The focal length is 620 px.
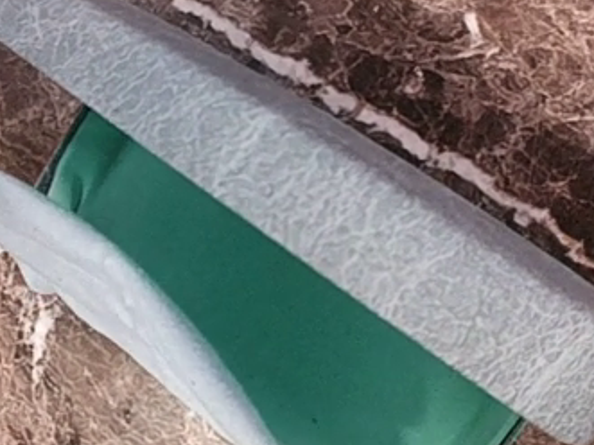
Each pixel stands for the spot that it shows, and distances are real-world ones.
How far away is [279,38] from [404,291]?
12.7 centimetres

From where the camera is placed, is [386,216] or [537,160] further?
[537,160]

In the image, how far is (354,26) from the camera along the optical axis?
18.2 centimetres

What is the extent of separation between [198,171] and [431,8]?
11.1 centimetres

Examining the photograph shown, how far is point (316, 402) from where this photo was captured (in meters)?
0.166

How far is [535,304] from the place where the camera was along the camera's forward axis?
0.254 ft

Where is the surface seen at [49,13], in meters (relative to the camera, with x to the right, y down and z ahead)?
(-0.049, -0.042, 0.112)

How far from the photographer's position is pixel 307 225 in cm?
9.0

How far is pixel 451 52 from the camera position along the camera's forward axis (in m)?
0.171

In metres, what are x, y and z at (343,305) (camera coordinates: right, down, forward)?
(0.013, 0.023, 0.167)

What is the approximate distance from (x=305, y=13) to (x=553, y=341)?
14.1 cm

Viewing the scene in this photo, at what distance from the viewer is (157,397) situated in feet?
0.609

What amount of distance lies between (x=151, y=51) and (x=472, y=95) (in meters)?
0.100

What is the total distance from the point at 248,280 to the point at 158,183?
0.143 ft

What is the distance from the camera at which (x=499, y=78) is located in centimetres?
16.5

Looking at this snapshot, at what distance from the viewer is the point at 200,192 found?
186 millimetres

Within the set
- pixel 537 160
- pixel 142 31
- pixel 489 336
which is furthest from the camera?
pixel 537 160

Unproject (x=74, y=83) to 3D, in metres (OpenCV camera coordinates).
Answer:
(-0.042, -0.026, 0.109)

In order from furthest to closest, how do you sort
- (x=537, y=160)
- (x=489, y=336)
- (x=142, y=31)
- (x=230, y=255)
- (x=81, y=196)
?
(x=81, y=196) → (x=230, y=255) → (x=537, y=160) → (x=142, y=31) → (x=489, y=336)

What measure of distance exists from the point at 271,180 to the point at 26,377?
0.520ft

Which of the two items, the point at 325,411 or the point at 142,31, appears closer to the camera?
the point at 142,31

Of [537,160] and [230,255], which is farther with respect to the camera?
[230,255]

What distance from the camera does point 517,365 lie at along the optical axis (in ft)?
0.257
